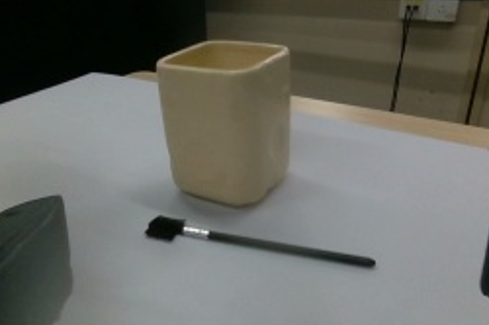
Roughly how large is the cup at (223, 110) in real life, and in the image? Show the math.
Actual size ~ 13.5 cm
Edges: (223, 42), (223, 202)
Size in the image = 202 - 42 = 160 px
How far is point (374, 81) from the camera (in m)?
1.521
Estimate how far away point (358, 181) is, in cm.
36.2
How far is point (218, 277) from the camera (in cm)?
27.1
